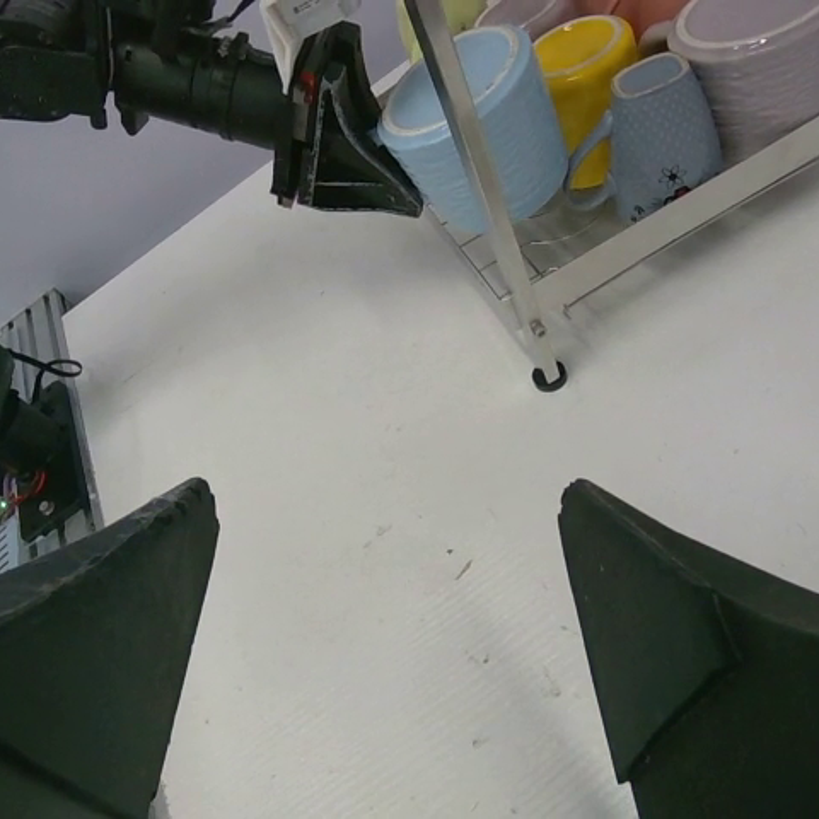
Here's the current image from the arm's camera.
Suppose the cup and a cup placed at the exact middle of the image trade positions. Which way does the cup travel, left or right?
left

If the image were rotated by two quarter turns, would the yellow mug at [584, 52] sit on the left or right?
left

